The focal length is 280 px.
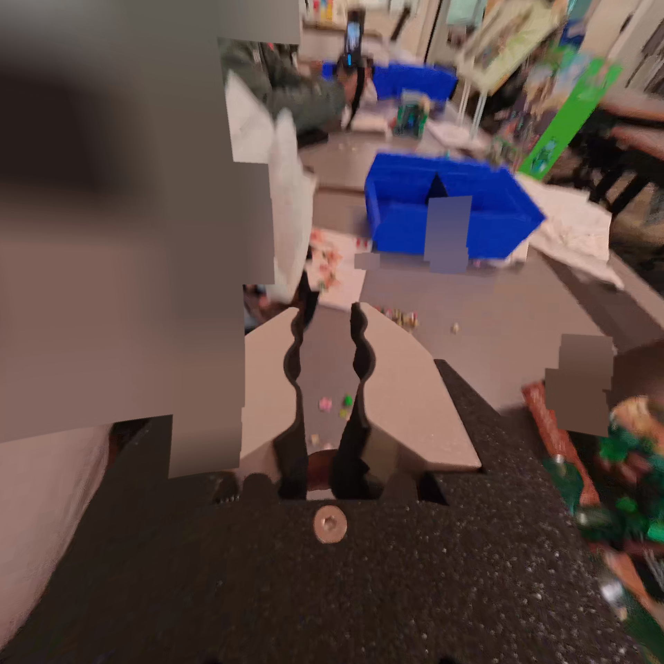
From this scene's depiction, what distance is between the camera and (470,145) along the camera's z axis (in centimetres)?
97.1

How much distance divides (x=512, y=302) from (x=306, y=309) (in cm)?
38.2

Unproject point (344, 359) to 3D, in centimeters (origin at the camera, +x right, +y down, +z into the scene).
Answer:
(1.7, 3.7, 37.8)

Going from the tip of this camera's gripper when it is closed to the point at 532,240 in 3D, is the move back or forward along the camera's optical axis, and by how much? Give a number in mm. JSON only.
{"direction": "forward", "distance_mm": 475}

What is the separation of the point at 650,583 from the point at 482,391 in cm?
19.9

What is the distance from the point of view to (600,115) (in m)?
1.780

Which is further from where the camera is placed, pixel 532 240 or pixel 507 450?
pixel 532 240

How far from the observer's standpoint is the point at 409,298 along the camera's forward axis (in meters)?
0.468

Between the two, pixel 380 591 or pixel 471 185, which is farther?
pixel 471 185

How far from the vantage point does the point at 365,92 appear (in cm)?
114.1

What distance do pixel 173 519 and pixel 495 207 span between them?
0.742 m

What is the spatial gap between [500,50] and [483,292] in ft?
2.578

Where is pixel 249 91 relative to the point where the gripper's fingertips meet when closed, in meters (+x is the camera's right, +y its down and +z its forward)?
(-0.202, -0.583, 0.544)

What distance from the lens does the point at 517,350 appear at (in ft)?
1.384

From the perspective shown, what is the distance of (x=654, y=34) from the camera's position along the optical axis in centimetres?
356.9

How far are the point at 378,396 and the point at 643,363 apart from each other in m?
0.331

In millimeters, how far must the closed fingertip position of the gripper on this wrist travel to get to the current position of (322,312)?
284

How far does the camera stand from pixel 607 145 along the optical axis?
6.284 ft

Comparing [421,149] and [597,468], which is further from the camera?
[421,149]

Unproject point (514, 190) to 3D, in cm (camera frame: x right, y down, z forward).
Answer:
(36.6, -28.4, 56.0)

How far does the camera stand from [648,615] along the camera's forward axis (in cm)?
16.7

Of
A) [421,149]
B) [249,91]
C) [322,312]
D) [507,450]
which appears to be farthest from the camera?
[421,149]

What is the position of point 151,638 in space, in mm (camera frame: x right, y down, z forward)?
(-24, 41, 38)

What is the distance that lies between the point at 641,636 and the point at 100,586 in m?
0.277

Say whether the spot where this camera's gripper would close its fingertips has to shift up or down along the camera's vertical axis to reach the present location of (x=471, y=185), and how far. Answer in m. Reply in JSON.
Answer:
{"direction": "up", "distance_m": 0.319}

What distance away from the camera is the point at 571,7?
4268 millimetres

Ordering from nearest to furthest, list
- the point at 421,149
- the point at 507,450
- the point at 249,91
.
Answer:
the point at 507,450 < the point at 249,91 < the point at 421,149
